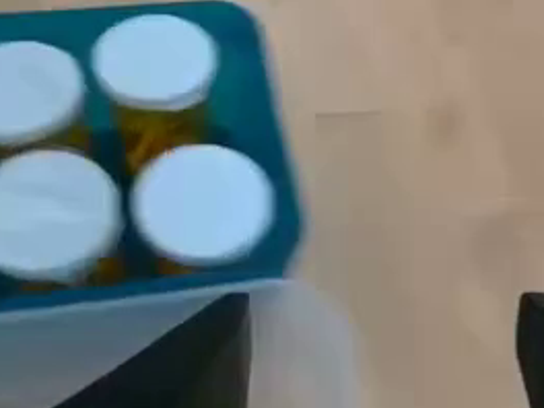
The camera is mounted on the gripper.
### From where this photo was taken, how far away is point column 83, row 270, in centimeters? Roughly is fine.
21

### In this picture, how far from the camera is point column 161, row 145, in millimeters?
269

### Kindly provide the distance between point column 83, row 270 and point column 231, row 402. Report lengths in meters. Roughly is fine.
0.13

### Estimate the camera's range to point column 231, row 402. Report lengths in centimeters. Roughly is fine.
9

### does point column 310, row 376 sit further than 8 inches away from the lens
Yes.

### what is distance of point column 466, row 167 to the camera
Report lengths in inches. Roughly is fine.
13

